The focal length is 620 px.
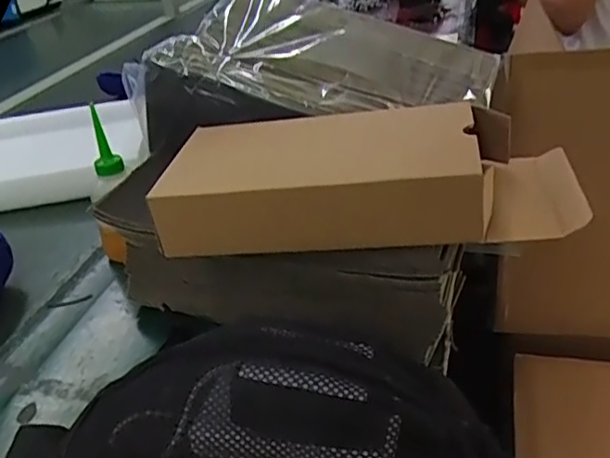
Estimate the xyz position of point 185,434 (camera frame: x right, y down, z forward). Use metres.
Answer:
(-0.076, 0.132, 0.397)

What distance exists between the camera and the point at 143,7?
1.789 m

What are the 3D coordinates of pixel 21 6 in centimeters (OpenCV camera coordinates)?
(-85.5, -67.1, 186.9)

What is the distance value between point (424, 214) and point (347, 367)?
0.115 metres

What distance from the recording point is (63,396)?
0.508m

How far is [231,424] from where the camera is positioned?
15.25 inches

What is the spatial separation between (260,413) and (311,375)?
4.1 cm

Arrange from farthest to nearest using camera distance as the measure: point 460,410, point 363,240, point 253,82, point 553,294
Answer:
point 553,294 > point 253,82 > point 363,240 > point 460,410

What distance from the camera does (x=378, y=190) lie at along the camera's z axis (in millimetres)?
415

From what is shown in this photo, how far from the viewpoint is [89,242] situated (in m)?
0.727

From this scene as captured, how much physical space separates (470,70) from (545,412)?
2.065 feet

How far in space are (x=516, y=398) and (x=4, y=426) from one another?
2.608 ft

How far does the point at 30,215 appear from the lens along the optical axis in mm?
816

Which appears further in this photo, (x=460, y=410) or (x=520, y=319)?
(x=520, y=319)

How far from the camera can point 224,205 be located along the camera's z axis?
1.444 feet

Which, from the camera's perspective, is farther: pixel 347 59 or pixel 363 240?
pixel 347 59

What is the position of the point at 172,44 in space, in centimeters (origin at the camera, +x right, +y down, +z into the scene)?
(-11.9, -16.6, 55.9)

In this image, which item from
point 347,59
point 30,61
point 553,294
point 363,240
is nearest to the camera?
point 363,240

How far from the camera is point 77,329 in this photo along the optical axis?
0.586 meters

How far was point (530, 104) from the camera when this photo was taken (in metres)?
0.905

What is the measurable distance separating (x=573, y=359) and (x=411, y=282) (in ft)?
2.001

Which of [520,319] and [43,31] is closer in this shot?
[520,319]
